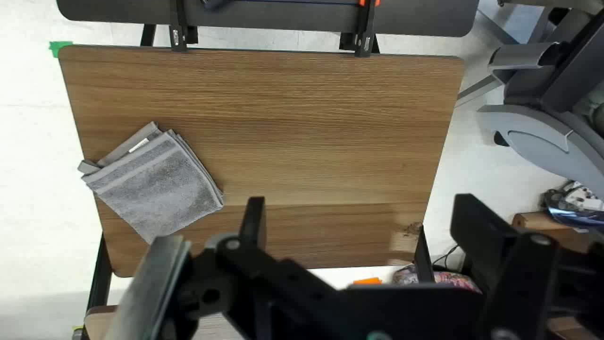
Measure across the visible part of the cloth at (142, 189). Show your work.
Real size ≈ 17.5 cm
Endpoints: (111, 208), (198, 158)
Size in the image = √((198 - 111)² + (208 - 158)²) = 100 px
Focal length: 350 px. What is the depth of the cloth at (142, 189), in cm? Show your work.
Depth = focal length · real size / size in the image = 350 · 17.5 / 100 = 61.2 cm
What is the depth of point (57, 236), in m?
1.407
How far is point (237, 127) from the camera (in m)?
0.579
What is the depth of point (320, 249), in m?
0.727
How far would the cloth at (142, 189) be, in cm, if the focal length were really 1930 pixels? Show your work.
Depth = focal length · real size / size in the image = 1930 · 17.5 / 100 = 337.8 cm
